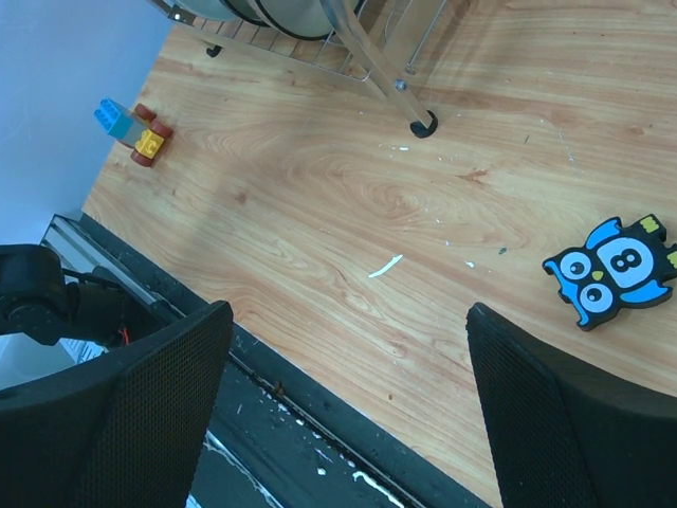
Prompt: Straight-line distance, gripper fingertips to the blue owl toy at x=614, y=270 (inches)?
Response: roughly 7.6 inches

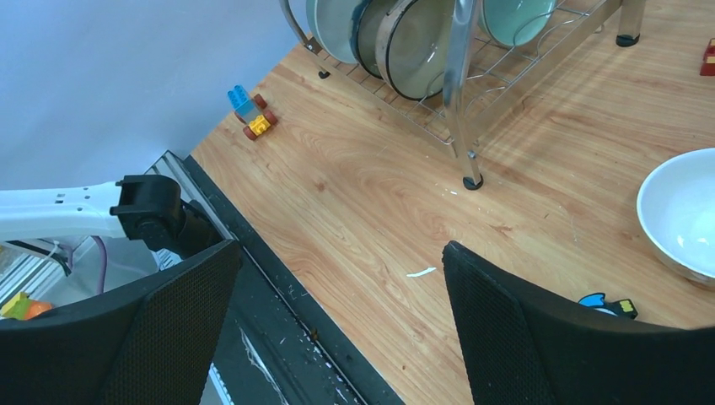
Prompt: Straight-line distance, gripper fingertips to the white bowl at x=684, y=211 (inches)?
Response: roughly 13.3 inches

